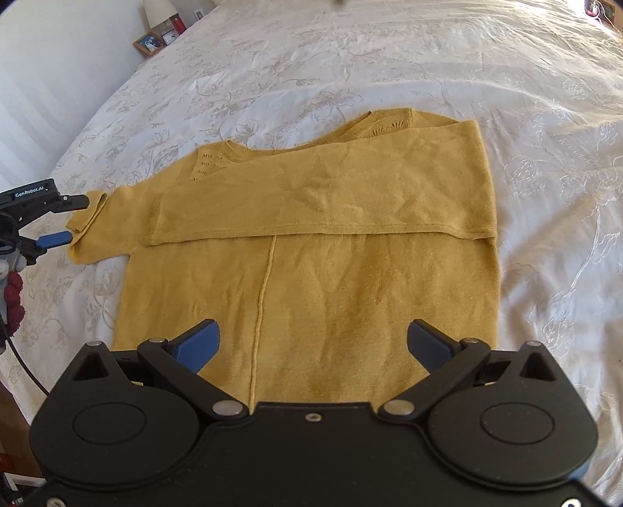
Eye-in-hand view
### Does the white bedspread seen at (x=389, y=58) sit beyond the 600 millimeters mark from the camera?
no

### Quick one: depth of the mustard yellow knit sweater seen at (x=311, y=281)? [mm]
241 millimeters

